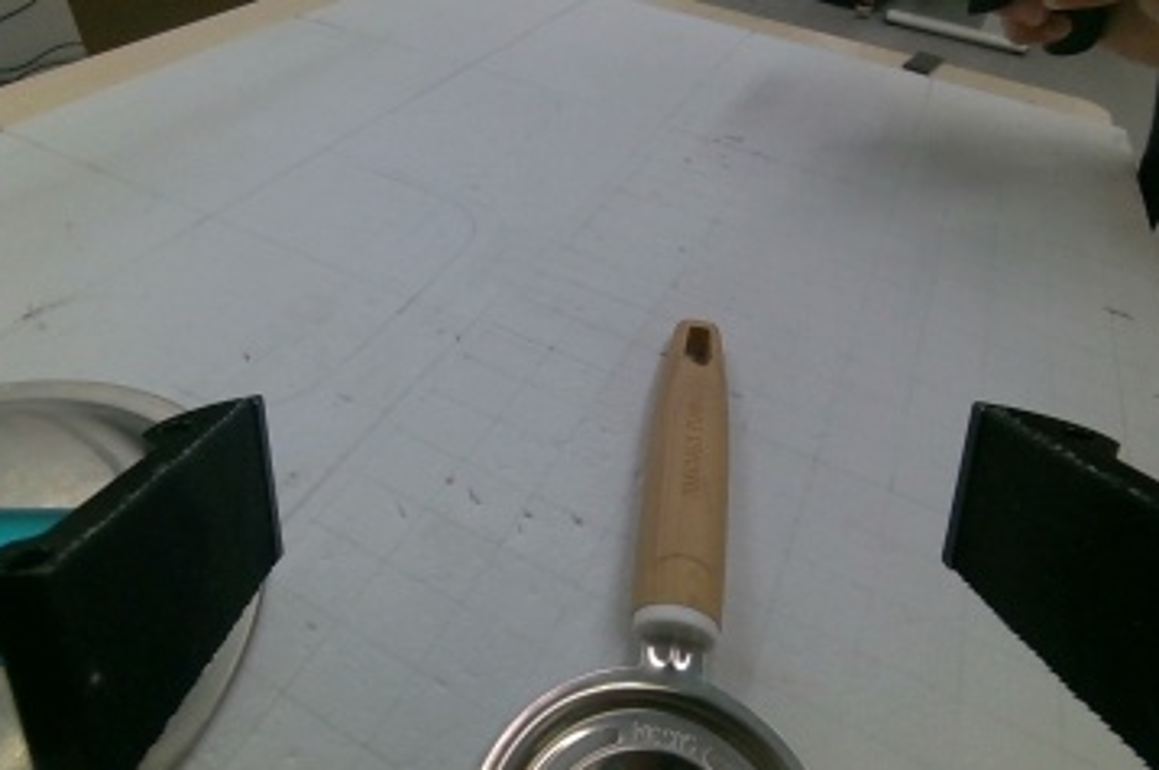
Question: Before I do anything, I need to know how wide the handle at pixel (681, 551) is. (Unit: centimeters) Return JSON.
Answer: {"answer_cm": 2.2}

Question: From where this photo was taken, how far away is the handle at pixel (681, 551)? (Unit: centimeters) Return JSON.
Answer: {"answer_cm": 17.3}

